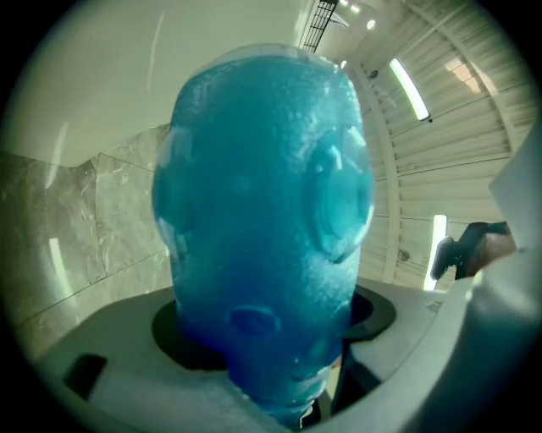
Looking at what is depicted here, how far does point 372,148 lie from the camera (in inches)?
82.60

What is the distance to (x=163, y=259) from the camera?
52.0 centimetres

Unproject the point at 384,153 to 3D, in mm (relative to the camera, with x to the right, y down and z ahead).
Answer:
(1889, -1060, 1674)

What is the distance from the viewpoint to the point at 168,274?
52.9 cm

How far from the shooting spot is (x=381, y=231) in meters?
2.13

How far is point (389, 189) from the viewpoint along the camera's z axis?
1711mm

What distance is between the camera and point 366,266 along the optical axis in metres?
2.55

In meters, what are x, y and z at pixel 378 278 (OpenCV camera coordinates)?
(2.224, 1.384, 2.124)

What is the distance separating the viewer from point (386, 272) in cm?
178.4

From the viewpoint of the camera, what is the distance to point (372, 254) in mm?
2387

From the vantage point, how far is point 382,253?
207.9 cm
